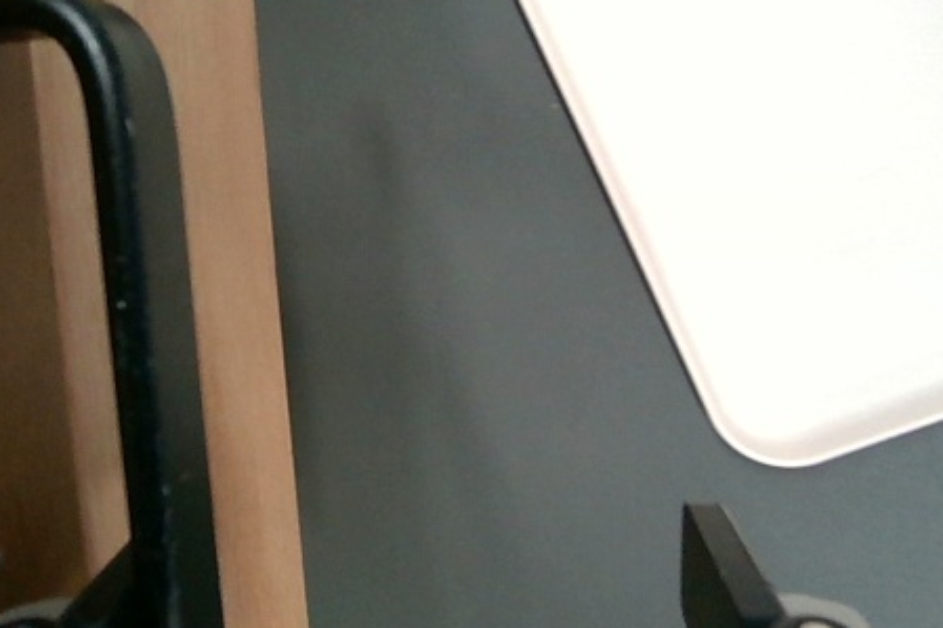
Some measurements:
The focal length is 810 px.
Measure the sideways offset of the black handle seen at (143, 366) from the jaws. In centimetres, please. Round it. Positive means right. -4
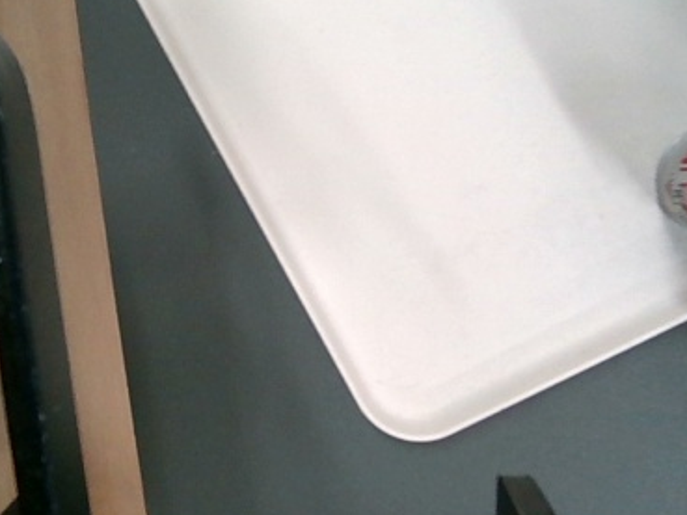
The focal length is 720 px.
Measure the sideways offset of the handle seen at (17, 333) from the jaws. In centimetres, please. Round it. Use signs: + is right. -4
